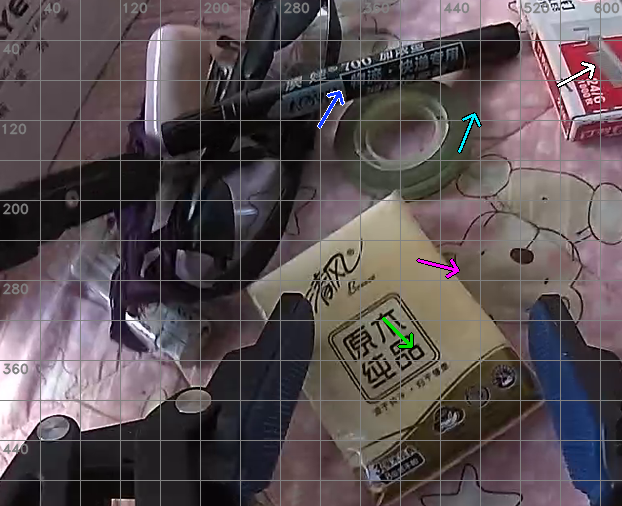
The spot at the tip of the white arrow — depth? It's about 13 cm away.
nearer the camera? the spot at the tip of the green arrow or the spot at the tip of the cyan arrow The spot at the tip of the green arrow is closest.
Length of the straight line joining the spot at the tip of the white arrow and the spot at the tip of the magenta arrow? Approximately 8 cm.
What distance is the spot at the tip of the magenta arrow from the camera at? It's roughly 15 cm from the lens.
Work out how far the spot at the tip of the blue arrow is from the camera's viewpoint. The depth is 17 cm.
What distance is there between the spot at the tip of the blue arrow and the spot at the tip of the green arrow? The distance is about 9 cm.
